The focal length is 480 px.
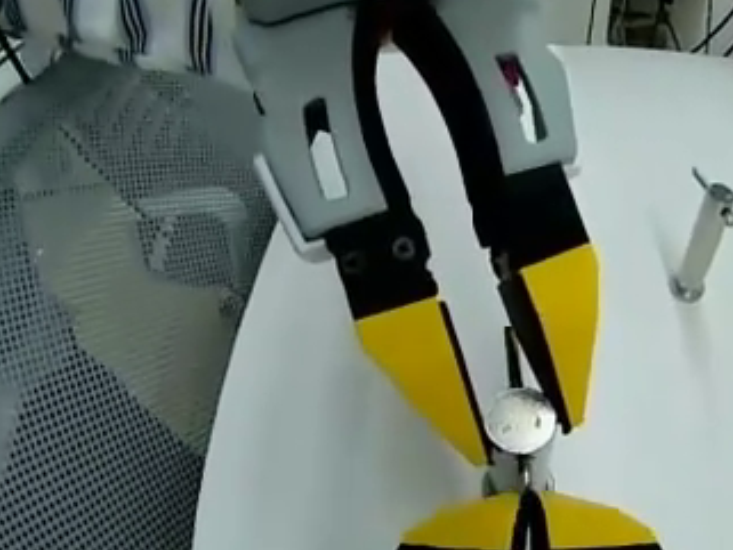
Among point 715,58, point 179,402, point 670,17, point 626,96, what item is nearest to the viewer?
point 179,402

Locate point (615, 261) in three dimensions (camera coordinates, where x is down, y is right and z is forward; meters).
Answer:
(-0.007, 0.126, 0.225)

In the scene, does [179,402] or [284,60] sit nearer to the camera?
[284,60]

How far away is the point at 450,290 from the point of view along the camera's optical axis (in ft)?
0.775

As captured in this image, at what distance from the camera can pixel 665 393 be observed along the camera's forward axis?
17.1 cm

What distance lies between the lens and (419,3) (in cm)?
11.8

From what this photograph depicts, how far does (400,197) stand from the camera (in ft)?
0.382

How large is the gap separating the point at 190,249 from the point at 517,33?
227mm

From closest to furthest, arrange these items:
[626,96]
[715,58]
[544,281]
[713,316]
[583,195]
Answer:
1. [544,281]
2. [713,316]
3. [583,195]
4. [626,96]
5. [715,58]

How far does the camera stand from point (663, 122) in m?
0.305

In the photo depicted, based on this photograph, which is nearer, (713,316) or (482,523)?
(482,523)

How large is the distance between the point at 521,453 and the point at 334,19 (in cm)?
12.2

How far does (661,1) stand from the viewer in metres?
1.708

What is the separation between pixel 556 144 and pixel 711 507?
0.483ft

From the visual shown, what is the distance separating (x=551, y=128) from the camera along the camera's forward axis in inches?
4.46

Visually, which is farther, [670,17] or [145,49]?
[670,17]

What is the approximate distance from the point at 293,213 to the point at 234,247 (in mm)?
199

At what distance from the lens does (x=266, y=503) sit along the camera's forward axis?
0.183m

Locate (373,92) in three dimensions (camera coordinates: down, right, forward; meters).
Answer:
(-0.048, 0.000, 0.123)

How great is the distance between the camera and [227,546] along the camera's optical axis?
0.173m

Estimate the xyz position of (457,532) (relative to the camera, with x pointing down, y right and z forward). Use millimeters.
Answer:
(53, 16, 88)

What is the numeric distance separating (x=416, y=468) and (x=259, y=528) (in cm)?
7.1

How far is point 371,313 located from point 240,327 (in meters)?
0.157
